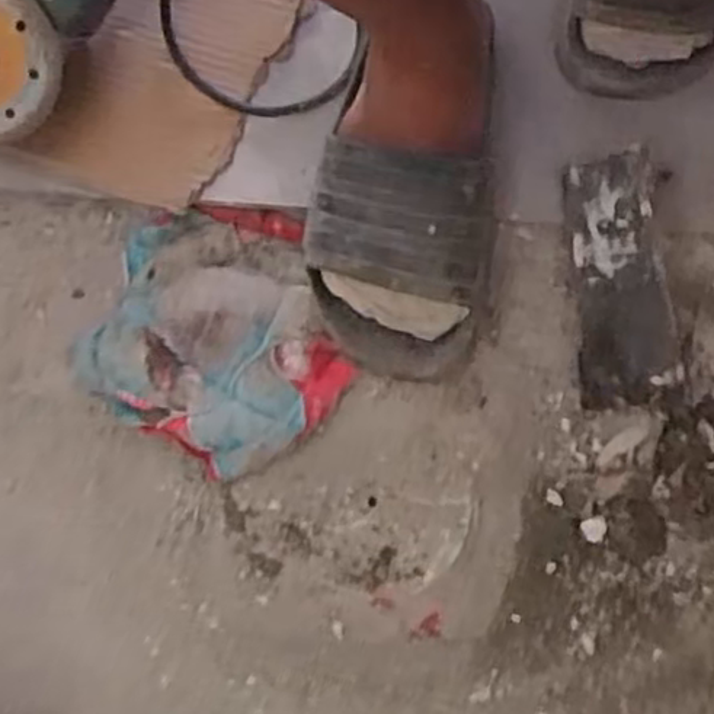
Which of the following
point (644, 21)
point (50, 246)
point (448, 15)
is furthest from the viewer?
point (50, 246)

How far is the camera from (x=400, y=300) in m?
0.524

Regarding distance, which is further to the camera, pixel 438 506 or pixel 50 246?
pixel 50 246

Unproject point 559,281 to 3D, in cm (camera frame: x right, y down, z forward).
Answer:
(11.8, -4.4, 55.4)

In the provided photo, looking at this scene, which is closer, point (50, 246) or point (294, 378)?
point (294, 378)

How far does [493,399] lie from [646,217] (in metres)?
0.130

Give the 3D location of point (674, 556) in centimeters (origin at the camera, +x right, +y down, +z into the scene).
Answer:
(17.3, 10.8, 52.5)

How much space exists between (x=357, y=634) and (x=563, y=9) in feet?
1.224

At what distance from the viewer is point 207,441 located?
0.533m

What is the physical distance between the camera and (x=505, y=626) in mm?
519

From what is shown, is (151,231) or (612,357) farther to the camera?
(151,231)

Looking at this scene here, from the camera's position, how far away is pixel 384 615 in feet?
1.672

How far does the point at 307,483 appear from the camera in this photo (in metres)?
0.529

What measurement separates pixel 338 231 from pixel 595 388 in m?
0.166

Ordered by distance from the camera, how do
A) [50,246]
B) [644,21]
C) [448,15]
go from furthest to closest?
[50,246]
[644,21]
[448,15]

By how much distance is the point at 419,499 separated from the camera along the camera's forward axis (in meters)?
0.524

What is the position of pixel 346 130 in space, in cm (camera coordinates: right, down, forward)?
(-0.6, -12.6, 52.4)

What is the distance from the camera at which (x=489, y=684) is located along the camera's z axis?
520 millimetres

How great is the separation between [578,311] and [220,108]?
9.73 inches

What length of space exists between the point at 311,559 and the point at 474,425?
0.110 meters

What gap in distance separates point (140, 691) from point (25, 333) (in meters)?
0.216

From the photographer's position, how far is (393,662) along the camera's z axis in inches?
20.62

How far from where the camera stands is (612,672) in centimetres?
52.0
